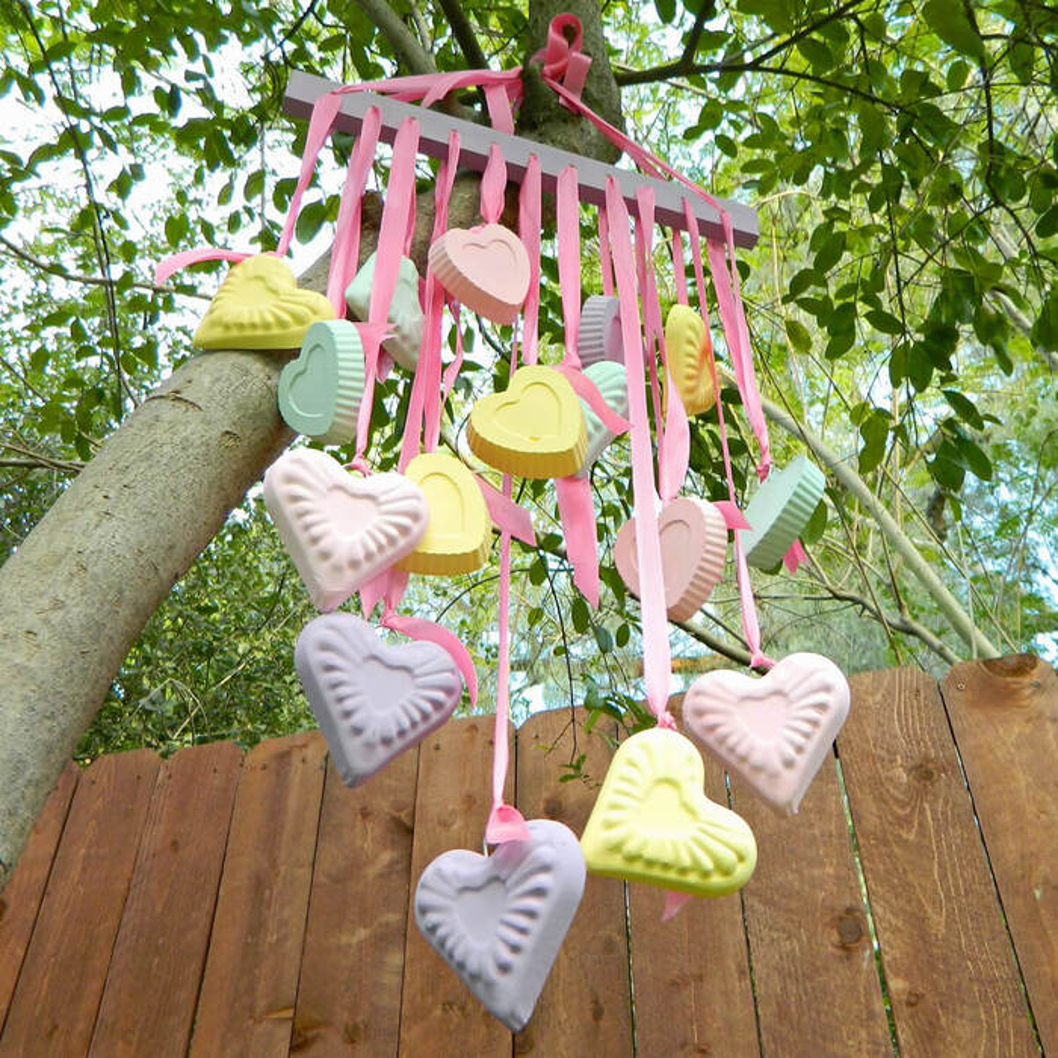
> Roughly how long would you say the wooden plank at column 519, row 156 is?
about 25.9 cm
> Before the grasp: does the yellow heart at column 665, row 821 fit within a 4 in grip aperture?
yes
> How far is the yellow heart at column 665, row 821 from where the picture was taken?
about 61.4 cm
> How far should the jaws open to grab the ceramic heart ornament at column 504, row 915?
about 6.9 cm
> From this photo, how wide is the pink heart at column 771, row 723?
about 6.5 cm
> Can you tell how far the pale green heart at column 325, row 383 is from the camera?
about 71.2 cm
